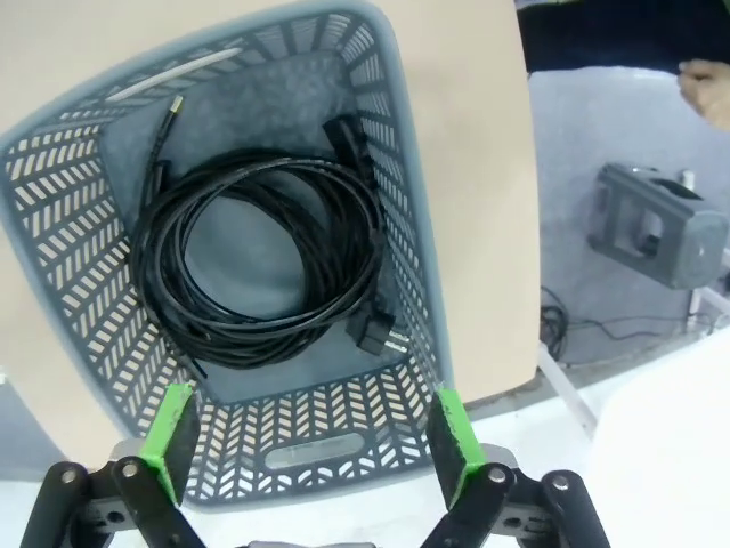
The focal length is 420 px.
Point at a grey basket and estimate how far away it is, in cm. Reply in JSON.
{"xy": [323, 421], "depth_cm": 34.3}
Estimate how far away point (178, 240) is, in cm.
28.5
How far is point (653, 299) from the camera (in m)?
1.482
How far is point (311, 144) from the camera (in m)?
0.287
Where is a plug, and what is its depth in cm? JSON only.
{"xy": [371, 331], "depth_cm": 33.0}
